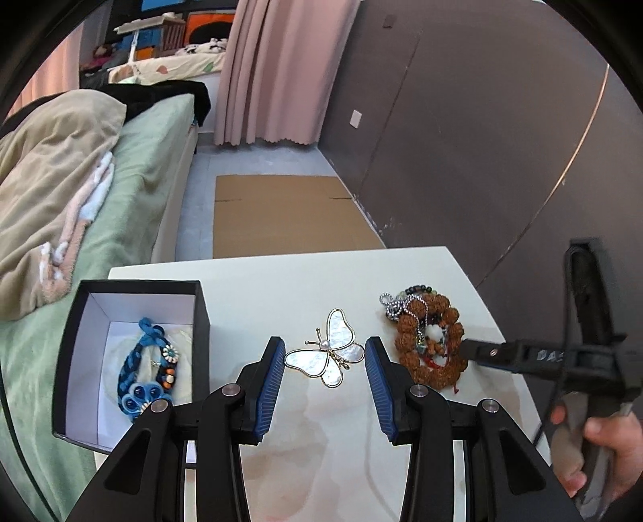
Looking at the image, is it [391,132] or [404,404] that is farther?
[391,132]

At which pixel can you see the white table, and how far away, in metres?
(281, 281), 0.239 metres

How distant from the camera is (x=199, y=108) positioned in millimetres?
867

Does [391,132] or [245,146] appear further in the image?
[245,146]

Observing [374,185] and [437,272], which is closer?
[437,272]

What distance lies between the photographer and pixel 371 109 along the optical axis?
96.9cm

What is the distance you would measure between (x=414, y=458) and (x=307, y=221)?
1.022 metres

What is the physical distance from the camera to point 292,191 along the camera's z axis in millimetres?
1152

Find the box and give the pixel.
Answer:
[201, 321]

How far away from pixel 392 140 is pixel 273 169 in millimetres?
674

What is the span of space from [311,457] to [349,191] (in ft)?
4.214

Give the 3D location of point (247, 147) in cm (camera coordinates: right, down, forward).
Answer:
(-49.5, -85.8, 139.4)

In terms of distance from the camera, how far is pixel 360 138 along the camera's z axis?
1.099 m

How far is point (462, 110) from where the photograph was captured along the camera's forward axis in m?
0.549

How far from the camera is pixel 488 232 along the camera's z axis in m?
0.574

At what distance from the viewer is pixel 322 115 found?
1350 mm

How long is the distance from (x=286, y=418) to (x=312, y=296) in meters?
0.116

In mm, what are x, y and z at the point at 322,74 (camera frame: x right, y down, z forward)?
(-3, -1192, 1071)

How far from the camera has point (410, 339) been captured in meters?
0.203
